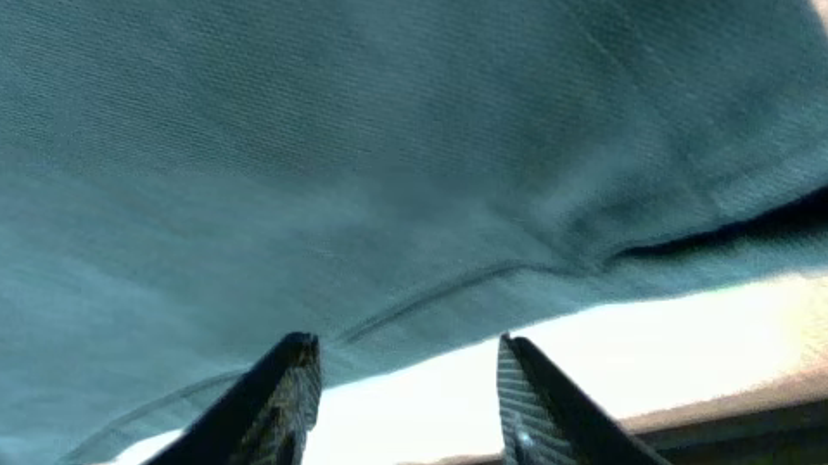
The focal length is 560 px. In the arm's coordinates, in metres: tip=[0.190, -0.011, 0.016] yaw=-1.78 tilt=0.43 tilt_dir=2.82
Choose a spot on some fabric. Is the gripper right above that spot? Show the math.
Fabric: pixel (388, 97)
Where the gripper would land: (415, 220)
Error right in the picture ≈ -0.005 m
Error up in the picture ≈ 0.032 m
Picture right, in the arm's axes = (cos(yaw), sin(yaw)) = (cos(-1.78), sin(-1.78)) = (-0.208, -0.978)
Picture up, in the arm's axes = (-sin(yaw), cos(yaw)) = (0.978, -0.208)
Move = error right * picture right + error up * picture up = -0.005 * (-0.208, -0.978) + 0.032 * (0.978, -0.208) = (0.032, -0.002) m
Goal = tip + move = (0.190, -0.011) + (0.032, -0.002) = (0.222, -0.013) m
Distance to move = sqrt(0.032^2 + (-0.002)^2) = 0.032 m
Lined up (within 0.02 m)? 0.032 >= 0.02, so no
